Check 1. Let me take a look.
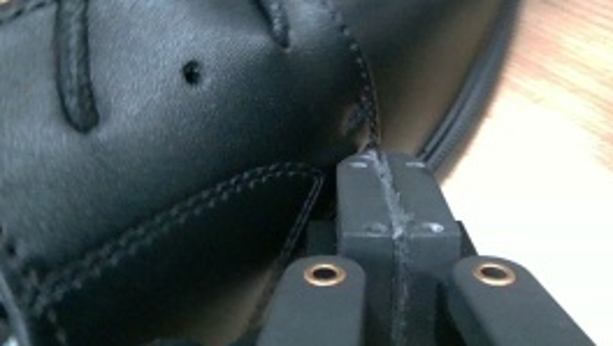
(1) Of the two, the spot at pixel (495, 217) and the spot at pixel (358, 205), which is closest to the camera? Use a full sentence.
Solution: Of the spot at pixel (495, 217) and the spot at pixel (358, 205), the shallower in depth is the spot at pixel (358, 205).
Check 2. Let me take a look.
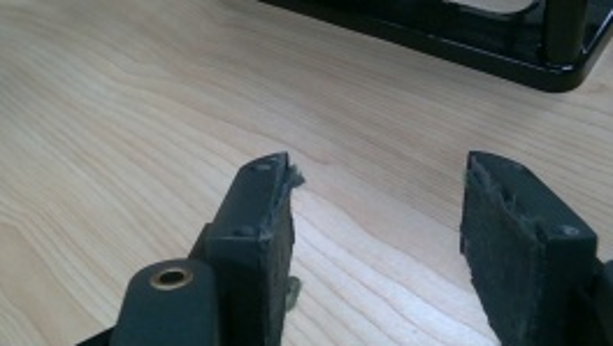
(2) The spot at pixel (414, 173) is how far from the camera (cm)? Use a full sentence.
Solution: As far as I can tell, the spot at pixel (414, 173) is 22.0 cm from the camera.
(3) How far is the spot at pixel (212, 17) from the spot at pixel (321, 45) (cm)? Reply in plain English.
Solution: Straight-line distance, the spot at pixel (212, 17) to the spot at pixel (321, 45): 9.1 cm.
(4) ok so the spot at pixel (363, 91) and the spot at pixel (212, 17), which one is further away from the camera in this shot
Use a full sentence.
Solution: Of the spot at pixel (363, 91) and the spot at pixel (212, 17), the one sitting further away is the spot at pixel (212, 17).
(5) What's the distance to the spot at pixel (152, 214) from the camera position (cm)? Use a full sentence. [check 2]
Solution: As far as I can tell, the spot at pixel (152, 214) is 25.3 cm from the camera.
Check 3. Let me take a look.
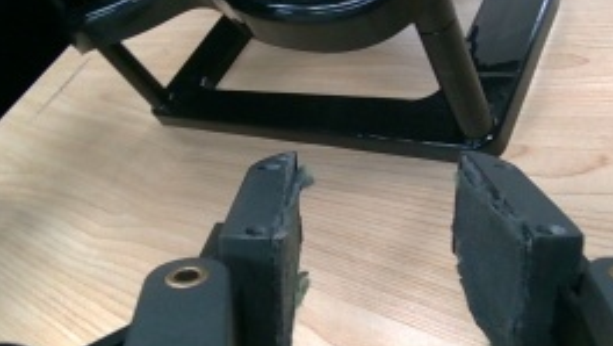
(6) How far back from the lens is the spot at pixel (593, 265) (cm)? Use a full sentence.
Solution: In this image, the depth of the spot at pixel (593, 265) is roughly 7.0 cm.
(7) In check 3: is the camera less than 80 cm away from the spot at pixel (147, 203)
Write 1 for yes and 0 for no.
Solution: 1
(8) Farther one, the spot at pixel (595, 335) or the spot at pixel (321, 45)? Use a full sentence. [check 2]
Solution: Measured from the camera, the farther of the spot at pixel (595, 335) and the spot at pixel (321, 45) is the spot at pixel (321, 45).
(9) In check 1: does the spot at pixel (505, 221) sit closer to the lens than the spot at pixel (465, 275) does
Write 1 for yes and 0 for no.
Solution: 0
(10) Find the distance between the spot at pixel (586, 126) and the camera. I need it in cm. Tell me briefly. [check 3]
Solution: The spot at pixel (586, 126) sits 21.7 cm from the camera.
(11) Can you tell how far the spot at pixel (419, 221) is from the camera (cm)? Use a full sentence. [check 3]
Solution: Along the camera's viewing axis, the spot at pixel (419, 221) is 23.1 cm out.
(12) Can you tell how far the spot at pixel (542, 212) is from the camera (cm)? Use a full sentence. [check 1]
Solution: In camera coordinates, the spot at pixel (542, 212) has a depth of 14.0 cm.
